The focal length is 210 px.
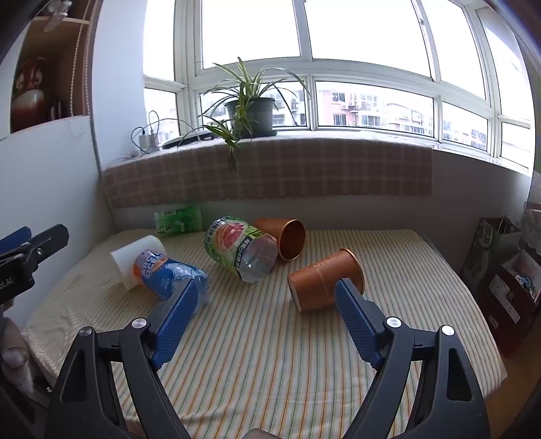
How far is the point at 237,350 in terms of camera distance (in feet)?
0.681

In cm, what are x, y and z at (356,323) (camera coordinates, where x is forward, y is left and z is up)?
(8.0, -4.0, -4.4)

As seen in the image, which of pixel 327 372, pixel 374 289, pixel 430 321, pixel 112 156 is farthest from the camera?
pixel 112 156

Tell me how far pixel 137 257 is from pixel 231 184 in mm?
262

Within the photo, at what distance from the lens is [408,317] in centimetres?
20.9

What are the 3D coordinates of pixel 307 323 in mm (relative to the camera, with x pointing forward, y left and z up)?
(236, -52, -123)

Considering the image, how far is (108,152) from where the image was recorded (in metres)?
0.509

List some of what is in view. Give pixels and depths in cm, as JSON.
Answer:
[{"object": "copper cup", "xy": [325, 283], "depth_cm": 22.9}, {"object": "green grapefruit bottle", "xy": [242, 250], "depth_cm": 27.6}, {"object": "blue Arctic Ocean bottle", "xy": [172, 275], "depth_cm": 24.0}, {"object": "green tea bottle", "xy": [178, 219], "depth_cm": 45.2}, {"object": "white cup", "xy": [125, 259], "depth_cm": 27.9}]

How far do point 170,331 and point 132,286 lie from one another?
0.289m

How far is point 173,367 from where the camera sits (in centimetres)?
18.0

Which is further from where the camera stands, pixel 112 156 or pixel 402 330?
pixel 112 156

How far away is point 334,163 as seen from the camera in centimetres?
41.7

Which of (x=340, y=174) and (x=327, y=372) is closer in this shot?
(x=327, y=372)

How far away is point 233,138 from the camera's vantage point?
0.386 meters

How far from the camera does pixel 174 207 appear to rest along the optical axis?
0.509 metres

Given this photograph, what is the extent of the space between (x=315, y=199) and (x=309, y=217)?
47mm

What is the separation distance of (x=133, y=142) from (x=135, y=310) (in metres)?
0.607

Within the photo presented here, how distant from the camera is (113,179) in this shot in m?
0.490
